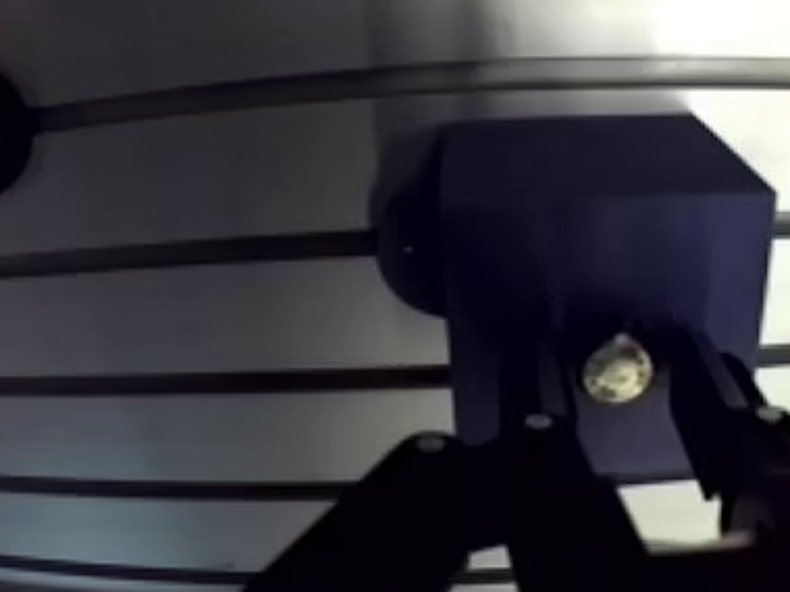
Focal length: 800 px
Query: If the robot picked up the bolt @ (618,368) and carried it over to the dark blue cube-shaped block @ (608,212), would it move up or down in the image?
Result: Up.
Query: Compared with 28mm, is the bolt narrower?
Result: Yes.
